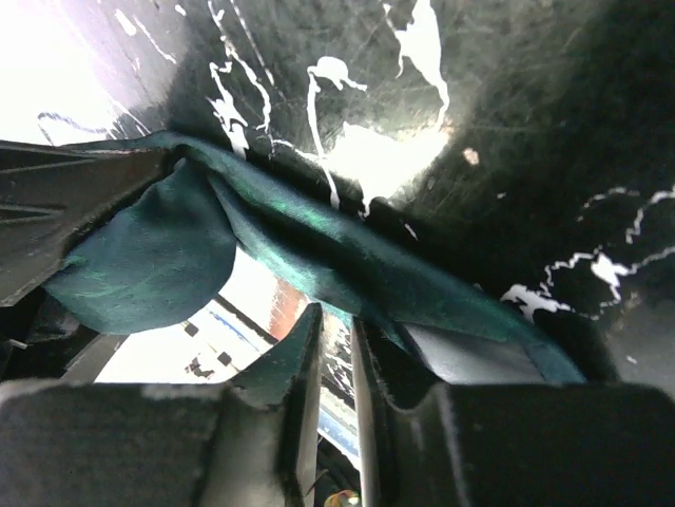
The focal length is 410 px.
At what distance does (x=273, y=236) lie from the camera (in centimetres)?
12.4

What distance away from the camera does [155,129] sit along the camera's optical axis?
153mm

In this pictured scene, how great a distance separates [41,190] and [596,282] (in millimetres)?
152

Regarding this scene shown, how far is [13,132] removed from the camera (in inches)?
18.14

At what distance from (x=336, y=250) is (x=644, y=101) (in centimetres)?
7.5

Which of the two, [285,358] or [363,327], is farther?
[363,327]

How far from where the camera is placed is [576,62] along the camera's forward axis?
0.152 feet

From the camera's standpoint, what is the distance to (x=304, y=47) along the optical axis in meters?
0.072

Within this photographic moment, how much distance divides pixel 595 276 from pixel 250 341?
1.371 feet

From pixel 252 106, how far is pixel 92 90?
0.366ft

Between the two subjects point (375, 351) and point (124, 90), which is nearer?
point (375, 351)

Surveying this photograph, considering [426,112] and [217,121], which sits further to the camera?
[217,121]

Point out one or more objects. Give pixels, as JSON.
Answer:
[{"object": "teal tie", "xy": [348, 254]}]

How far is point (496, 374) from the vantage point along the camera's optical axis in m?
0.097

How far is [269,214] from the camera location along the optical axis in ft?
0.400

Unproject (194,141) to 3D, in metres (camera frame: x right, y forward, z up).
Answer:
(-0.046, 0.127, 0.036)

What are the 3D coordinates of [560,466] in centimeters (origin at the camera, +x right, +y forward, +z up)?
(1.6, 3.0, -1.6)

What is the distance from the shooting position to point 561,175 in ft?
0.191
